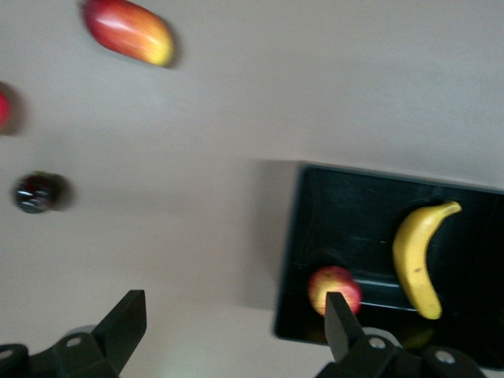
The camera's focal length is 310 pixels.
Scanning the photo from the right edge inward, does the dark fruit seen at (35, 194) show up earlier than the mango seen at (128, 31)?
No

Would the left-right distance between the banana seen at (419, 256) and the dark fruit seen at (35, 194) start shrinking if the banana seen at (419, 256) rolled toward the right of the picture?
No

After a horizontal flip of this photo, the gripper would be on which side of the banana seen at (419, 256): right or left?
Right

